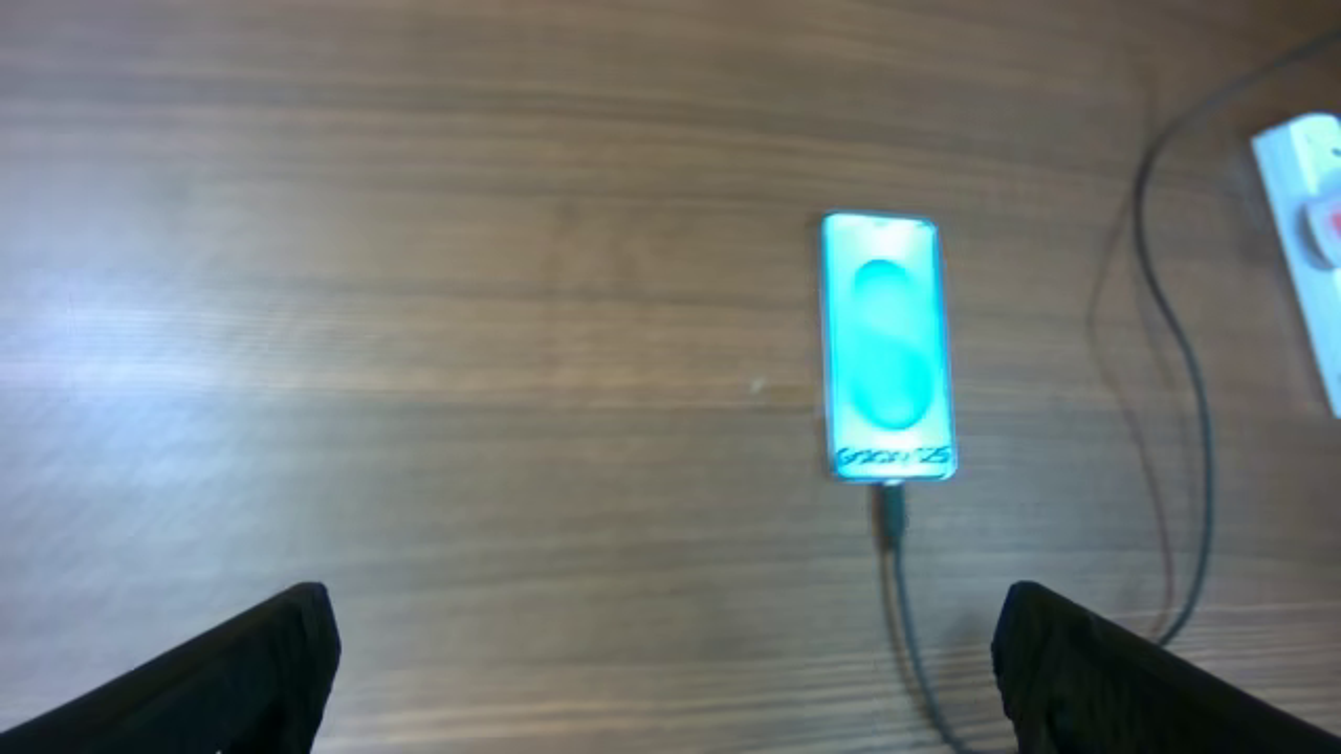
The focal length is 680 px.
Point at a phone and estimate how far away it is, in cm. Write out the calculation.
Position in the image: (887, 338)
Edge pixels: (880, 214), (894, 480)
Size in the image = sqrt((894 - 880)^2 + (480 - 214)^2) = 266 px
Real size: about 14.7 cm
Distance from the camera = focal length * real size / size in the image = 680 * 14.7 / 266 = 37.6 cm
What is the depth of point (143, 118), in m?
0.304
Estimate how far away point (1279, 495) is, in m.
0.431
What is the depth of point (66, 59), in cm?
30.0
